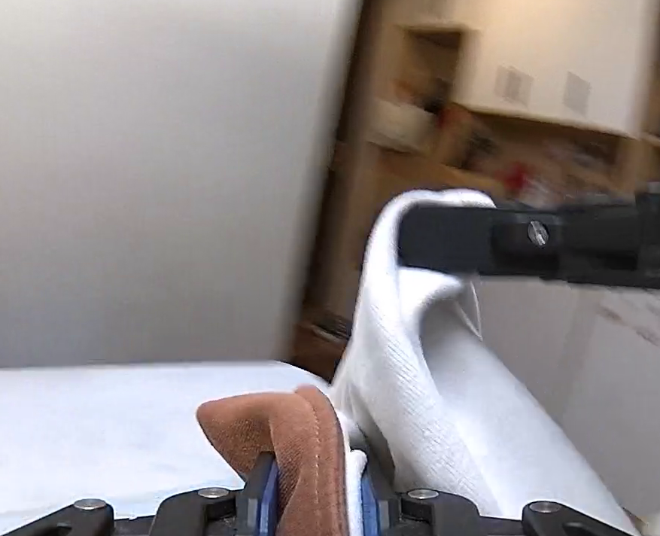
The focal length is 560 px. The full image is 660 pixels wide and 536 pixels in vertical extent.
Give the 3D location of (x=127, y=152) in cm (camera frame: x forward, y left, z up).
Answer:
(116.3, 43.0, 25.7)

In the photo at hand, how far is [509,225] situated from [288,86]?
120.3cm

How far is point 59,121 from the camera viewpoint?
107.3cm

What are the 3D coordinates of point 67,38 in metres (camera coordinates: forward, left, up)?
(1.028, 0.531, 0.490)

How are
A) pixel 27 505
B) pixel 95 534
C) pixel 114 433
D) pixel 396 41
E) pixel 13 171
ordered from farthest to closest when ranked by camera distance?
pixel 396 41, pixel 13 171, pixel 114 433, pixel 27 505, pixel 95 534

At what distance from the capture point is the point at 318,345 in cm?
277.4

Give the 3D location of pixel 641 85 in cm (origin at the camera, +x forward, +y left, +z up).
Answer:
(198.8, -124.2, 77.7)

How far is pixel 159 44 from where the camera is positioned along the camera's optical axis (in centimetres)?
112.3

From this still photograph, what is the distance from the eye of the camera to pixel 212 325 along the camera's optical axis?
4.506 feet

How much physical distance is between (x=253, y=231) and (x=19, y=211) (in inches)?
21.47

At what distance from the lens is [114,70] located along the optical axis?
1.10 meters

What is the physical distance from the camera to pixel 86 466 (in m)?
0.56

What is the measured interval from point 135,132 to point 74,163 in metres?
0.14

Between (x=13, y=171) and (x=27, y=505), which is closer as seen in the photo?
(x=27, y=505)

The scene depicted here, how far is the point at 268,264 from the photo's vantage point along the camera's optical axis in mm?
1400

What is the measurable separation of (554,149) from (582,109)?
22.4 cm

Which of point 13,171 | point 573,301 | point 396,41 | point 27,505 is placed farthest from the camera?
point 396,41

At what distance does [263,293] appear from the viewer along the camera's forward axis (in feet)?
4.64

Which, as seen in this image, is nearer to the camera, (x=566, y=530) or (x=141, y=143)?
(x=566, y=530)

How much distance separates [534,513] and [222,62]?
1.25 meters

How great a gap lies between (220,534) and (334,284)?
9.479 feet

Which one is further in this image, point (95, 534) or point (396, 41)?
point (396, 41)

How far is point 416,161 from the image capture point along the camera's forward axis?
2.88 metres
